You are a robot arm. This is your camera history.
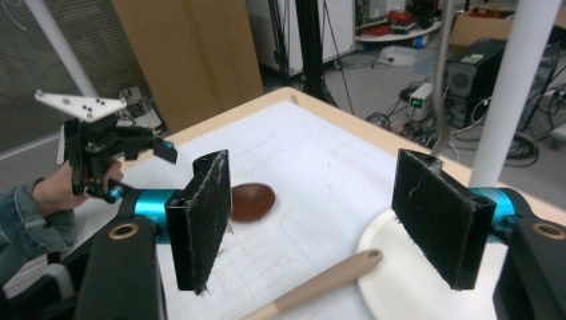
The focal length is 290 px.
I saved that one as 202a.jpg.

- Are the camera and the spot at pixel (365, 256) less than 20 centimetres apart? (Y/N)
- N
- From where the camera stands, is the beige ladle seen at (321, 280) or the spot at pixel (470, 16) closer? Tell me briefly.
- The nearer one is the beige ladle seen at (321, 280).
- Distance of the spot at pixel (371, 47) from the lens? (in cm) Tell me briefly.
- That's 277.7 centimetres.
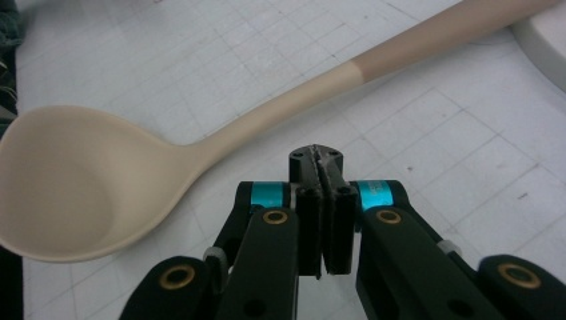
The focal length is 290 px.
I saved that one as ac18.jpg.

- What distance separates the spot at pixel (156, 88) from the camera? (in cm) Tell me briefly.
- About 20.8 centimetres from the camera.
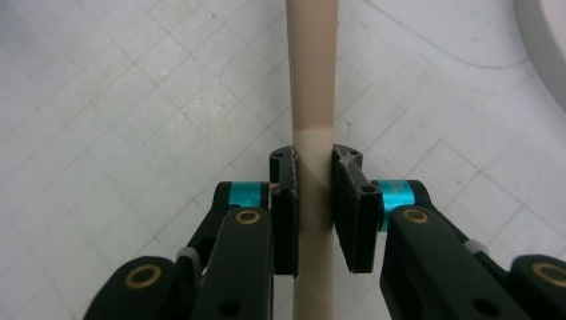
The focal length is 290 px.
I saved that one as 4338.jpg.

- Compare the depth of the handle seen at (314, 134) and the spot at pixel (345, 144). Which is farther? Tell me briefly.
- That's the spot at pixel (345, 144).
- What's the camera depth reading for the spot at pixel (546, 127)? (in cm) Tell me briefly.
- It's roughly 11.8 centimetres from the lens.
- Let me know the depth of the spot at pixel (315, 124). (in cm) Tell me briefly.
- The spot at pixel (315, 124) sits about 8.5 centimetres away.
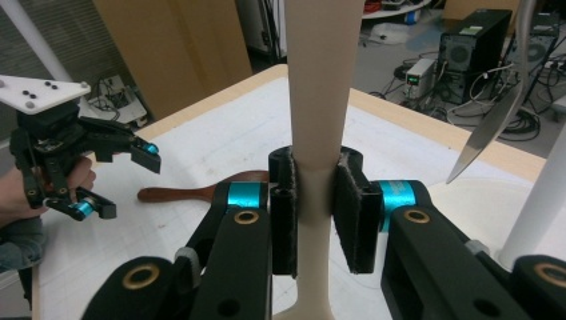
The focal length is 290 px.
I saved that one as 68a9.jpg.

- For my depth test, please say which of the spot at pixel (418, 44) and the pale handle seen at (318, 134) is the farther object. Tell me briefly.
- The spot at pixel (418, 44), it's more distant.
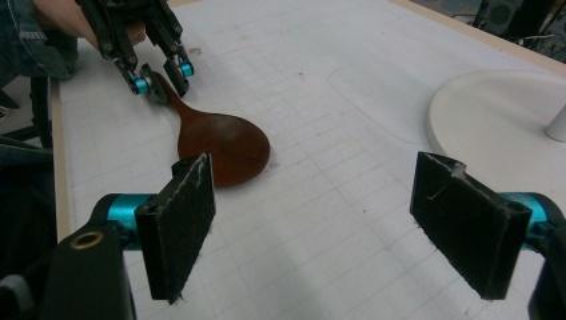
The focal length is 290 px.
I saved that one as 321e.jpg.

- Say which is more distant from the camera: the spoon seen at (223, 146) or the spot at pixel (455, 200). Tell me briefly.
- The spoon seen at (223, 146), by depth.
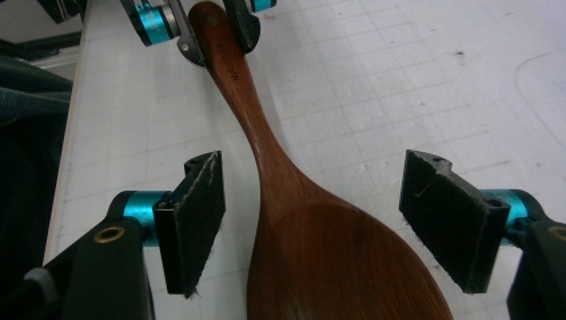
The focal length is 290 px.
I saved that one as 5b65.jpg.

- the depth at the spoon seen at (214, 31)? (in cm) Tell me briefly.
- It's 14.9 centimetres away.
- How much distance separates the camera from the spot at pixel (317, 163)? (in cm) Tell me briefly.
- The camera is 15.9 centimetres from the spot at pixel (317, 163).
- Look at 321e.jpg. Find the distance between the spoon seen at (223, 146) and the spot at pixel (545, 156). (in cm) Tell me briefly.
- My estimate is 26.4 centimetres.
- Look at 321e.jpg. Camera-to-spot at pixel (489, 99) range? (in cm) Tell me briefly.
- About 28.4 centimetres.
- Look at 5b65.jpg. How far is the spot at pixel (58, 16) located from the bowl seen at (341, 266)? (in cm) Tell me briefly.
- Approximately 169.0 centimetres.
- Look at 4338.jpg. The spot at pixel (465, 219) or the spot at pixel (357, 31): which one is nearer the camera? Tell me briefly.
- The spot at pixel (465, 219) is closer to the camera.
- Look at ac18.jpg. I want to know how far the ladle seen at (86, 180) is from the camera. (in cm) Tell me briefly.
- The depth is 15.4 centimetres.
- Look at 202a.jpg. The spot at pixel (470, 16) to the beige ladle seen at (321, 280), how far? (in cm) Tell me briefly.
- I get 260.2 centimetres.
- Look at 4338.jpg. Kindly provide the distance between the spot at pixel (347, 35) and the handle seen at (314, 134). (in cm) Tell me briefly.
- Straight line: 7.9 centimetres.
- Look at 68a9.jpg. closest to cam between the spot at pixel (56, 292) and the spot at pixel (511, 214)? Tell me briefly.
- The spot at pixel (511, 214) is closest.
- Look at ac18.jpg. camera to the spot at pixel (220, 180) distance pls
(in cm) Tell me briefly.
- Maybe 15.8 centimetres.
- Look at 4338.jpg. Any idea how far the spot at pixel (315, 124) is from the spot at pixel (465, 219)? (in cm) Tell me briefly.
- 7.7 centimetres
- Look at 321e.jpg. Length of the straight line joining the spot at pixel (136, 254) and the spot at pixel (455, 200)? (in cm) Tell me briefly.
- About 20.4 centimetres.
